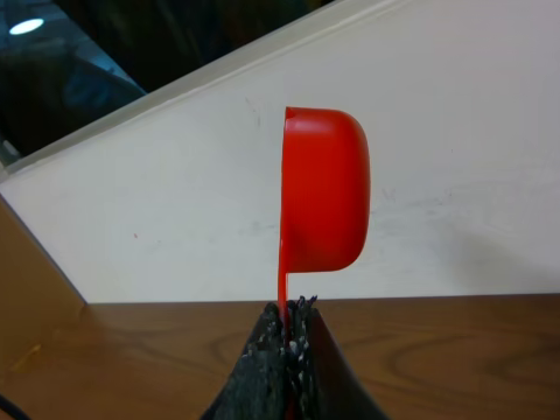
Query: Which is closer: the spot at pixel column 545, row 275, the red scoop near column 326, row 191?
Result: The red scoop near column 326, row 191
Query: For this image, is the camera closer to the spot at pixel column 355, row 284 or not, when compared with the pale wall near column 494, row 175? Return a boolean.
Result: False
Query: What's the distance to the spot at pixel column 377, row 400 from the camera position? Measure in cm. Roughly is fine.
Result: 41cm
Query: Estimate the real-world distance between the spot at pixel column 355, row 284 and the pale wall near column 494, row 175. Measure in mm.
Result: 242mm
